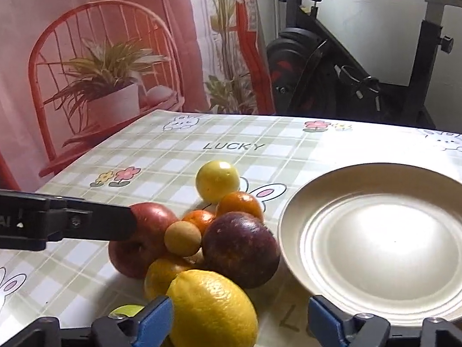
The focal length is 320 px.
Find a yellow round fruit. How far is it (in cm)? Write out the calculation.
Pixel: (217, 178)
Endpoints: (197, 191), (235, 168)
Span in pixels = √((235 - 197)² + (191 - 168)²) = 44 px
True span ≈ 4.5 cm
Distance from the camera = focal length · true span / span in pixels = 320 · 4.5 / 44 = 32.7 cm
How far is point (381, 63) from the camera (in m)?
1.141
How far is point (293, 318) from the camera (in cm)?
21.4
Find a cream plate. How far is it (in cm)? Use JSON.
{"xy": [403, 243], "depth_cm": 24.0}
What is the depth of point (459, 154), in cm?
33.9
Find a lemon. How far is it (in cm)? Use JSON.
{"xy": [215, 329], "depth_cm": 16.3}
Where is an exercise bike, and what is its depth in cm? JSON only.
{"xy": [317, 79], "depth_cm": 113.5}
